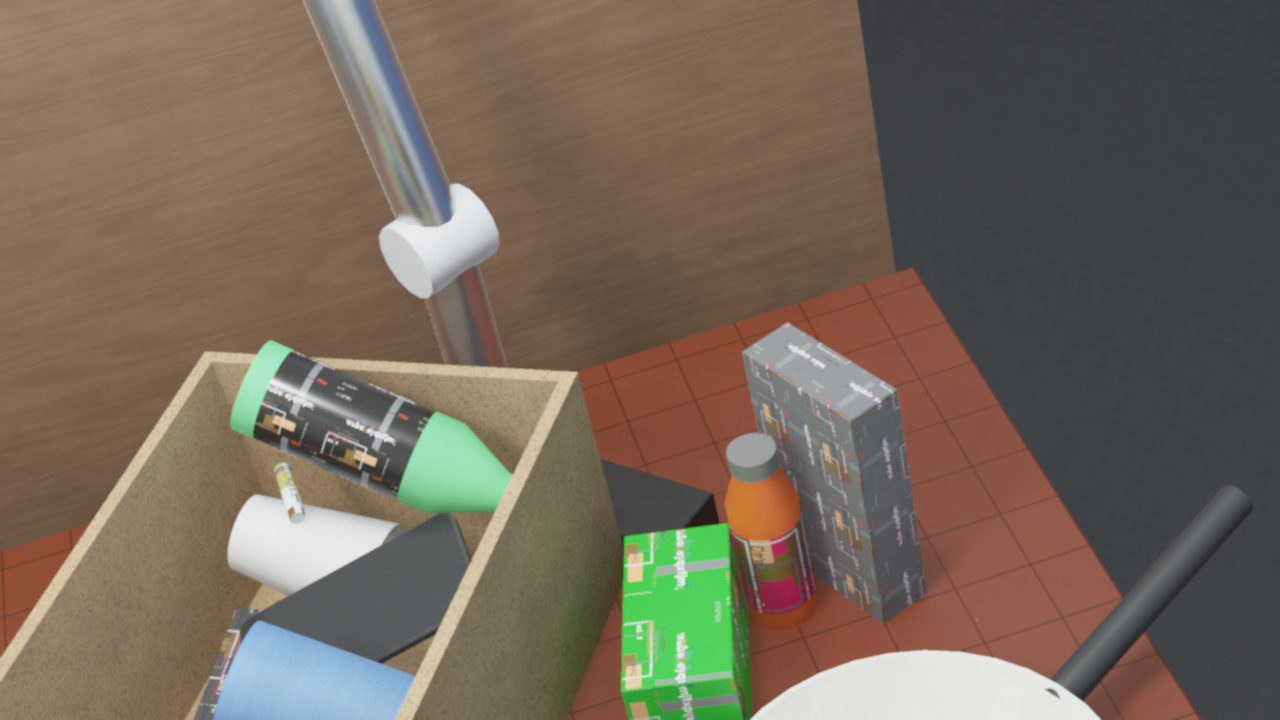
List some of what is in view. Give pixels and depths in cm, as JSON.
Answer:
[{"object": "battery", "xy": [289, 493], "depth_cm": 138.9}, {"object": "bottle", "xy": [768, 536], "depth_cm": 134.2}]

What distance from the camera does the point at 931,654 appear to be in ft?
4.241

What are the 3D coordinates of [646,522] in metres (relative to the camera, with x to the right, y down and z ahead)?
(0.004, 0.106, 1.445)

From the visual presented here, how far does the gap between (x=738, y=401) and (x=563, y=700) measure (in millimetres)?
302

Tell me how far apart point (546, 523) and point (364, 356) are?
16.37 inches

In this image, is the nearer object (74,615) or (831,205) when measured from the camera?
(74,615)

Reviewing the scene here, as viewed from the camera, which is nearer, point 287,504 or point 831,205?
point 287,504

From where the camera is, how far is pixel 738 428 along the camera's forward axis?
61.03 inches

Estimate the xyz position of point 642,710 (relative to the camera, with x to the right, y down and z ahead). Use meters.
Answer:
(0.001, 0.202, 1.279)

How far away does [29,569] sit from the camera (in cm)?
157.4

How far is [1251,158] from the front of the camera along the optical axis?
120.09 inches

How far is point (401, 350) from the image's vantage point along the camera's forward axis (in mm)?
1697

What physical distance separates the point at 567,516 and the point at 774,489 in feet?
0.419

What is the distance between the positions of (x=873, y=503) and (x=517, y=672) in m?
0.233

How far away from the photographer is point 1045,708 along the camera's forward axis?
1.262 m

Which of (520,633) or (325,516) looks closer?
(520,633)

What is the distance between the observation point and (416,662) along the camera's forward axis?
1425mm

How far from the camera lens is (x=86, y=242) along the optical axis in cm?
157.5
